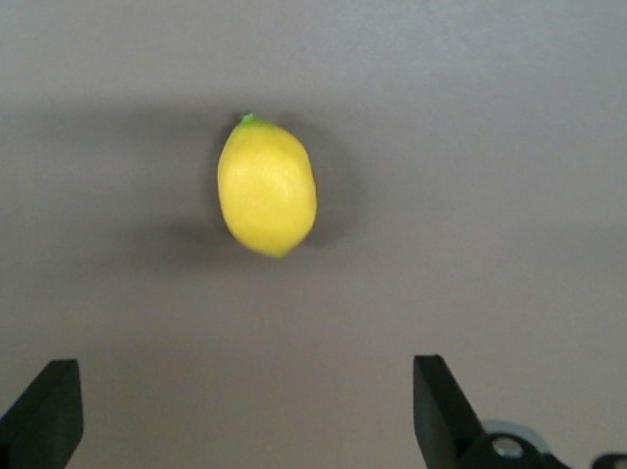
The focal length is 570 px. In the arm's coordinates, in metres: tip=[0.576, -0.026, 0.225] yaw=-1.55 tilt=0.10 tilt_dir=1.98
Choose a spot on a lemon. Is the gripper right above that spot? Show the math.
Lemon: at (268, 193)
Spot straight below the gripper: (291, 214)
Gap right in the picture: about -0.014 m
Gap up in the picture: about 0.013 m
Picture right, in the arm's axes = (cos(yaw), sin(yaw)) = (cos(-1.55), sin(-1.55)) = (0.021, -1.000)
Picture up, in the arm's axes = (-sin(yaw), cos(yaw)) = (1.000, 0.021)
Move = gap right * picture right + gap up * picture up = -0.014 * (0.021, -1.000) + 0.013 * (1.000, 0.021) = (0.013, 0.014) m
Target = tip + move = (0.576, -0.026) + (0.013, 0.014) = (0.589, -0.012) m
Distance to move = sqrt(0.013^2 + 0.014^2) = 0.019 m
Lined up (within 0.02 m)? 0.019 < 0.02, so yes
